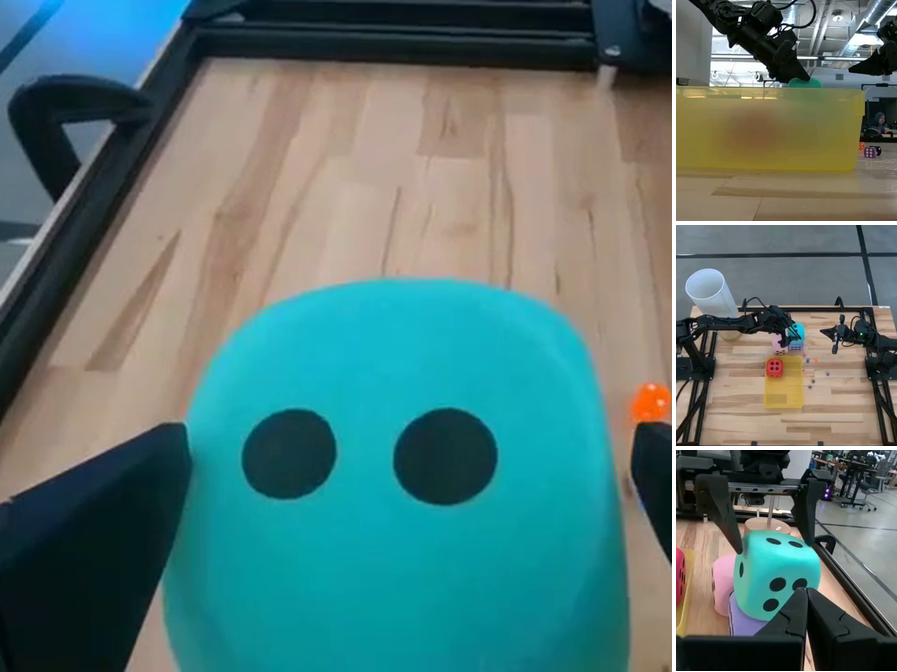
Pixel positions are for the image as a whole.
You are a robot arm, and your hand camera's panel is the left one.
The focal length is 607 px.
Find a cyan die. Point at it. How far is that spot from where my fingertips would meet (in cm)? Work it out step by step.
Where the fingertips would meet: pixel (419, 447), depth ≈ 11.0 cm
Cyan die: pixel (405, 465), depth ≈ 10.5 cm
Ahead = object depth - fingertip depth = 10.5 - 11.0 = -0.5 cm
Right of the fingertips ≈ -0.3 cm
Down from the fingertips ≈ 0.3 cm
Distance = √(ahead² + right² + down²) = √((-0.5)² + (-0.3)² + 0.3²) = 0.7 cm
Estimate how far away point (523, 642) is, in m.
0.09
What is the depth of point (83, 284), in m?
0.35
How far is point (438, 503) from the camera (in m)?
0.10
